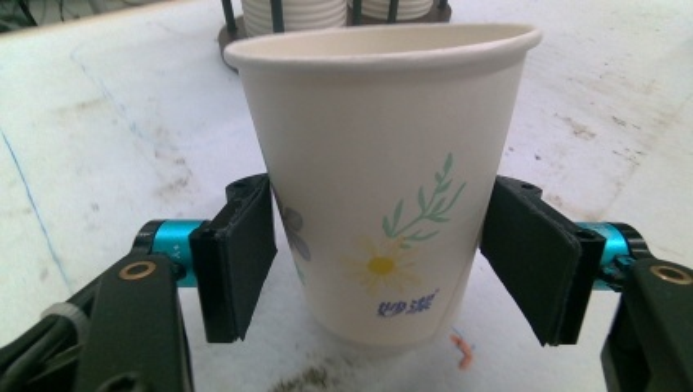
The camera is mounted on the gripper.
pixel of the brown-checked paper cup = No brown-checked paper cup in this image.
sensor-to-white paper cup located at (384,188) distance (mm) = 66
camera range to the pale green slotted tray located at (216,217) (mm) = Not in view.
